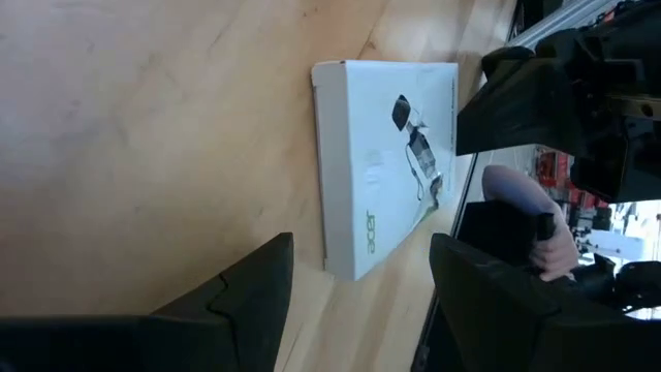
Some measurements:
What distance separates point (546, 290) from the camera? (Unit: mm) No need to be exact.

Somewhere near 68 mm.

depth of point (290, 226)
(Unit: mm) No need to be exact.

It's 150 mm away.

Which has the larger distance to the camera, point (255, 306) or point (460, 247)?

Point (460, 247), it's more distant.

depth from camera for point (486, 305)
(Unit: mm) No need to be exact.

Maybe 75 mm.

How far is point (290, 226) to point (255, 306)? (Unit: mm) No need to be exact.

It's about 81 mm.

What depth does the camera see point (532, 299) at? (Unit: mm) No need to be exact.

Around 64 mm.

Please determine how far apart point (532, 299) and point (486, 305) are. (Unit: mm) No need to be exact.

roughly 12 mm

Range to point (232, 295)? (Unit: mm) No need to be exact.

The depth is 65 mm.

